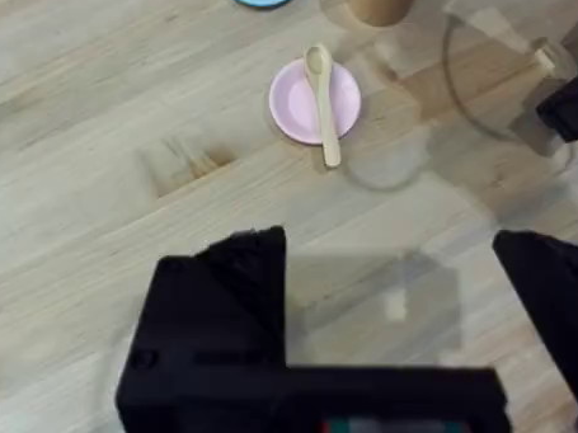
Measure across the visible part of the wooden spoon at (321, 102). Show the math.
Physical span ≈ 11.1 cm
Edge pixels: (316, 43), (328, 167)
Span in the image = √((328 - 316)² + (167 - 43)²) = 125 px
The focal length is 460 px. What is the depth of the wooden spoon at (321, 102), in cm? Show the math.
Depth = focal length · physical span / span in the image = 460 · 11.1 / 125 = 40.8 cm
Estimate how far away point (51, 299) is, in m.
0.38
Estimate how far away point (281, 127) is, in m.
0.40
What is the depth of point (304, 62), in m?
0.40
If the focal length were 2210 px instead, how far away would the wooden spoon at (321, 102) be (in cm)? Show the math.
Depth = focal length · physical span / span in the image = 2210 · 11.1 / 125 = 196.2 cm
